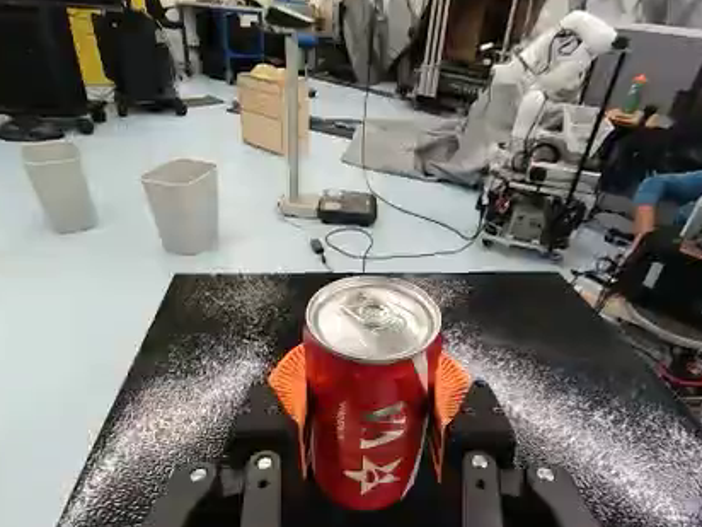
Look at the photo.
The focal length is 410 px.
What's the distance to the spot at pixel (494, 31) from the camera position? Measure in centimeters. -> Depth: 457.9 centimeters.
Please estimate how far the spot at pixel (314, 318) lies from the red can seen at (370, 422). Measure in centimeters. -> Somewhere around 5.5 centimeters.
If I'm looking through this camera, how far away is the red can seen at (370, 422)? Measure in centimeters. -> That's 18.1 centimeters.
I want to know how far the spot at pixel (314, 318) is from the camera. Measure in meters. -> Looks like 0.190 meters.
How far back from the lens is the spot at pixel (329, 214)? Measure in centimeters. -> That's 247.1 centimeters.
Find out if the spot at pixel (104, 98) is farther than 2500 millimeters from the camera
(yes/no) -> Yes.
